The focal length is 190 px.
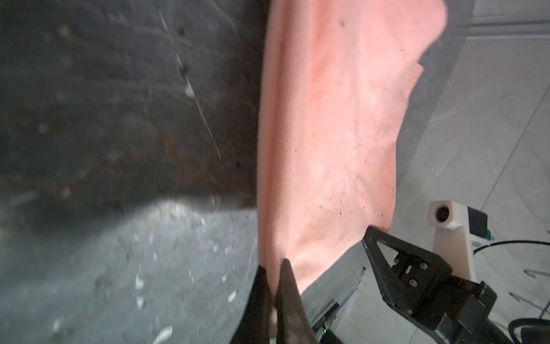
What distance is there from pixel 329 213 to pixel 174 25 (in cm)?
16.6

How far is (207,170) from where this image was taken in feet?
0.34

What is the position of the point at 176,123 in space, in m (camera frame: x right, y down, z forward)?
(-0.044, -0.017, 0.086)

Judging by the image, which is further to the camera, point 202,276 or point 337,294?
point 337,294

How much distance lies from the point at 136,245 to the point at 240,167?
2.49 inches

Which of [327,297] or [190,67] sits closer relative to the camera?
[190,67]

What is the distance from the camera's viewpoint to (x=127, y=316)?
10.1cm

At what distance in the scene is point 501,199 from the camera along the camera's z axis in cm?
48.0

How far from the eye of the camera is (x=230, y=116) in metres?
0.10

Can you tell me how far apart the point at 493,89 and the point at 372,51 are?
0.62 meters

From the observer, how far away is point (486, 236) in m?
0.22

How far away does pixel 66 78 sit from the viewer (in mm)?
60

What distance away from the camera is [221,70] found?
0.301ft

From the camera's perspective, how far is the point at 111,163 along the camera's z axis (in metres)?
0.07

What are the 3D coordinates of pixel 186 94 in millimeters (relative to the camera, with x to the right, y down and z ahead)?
(-39, -29, 85)

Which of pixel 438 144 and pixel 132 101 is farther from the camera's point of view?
pixel 438 144

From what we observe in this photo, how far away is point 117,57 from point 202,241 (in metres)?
0.10

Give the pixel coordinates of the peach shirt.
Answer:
[327,134]
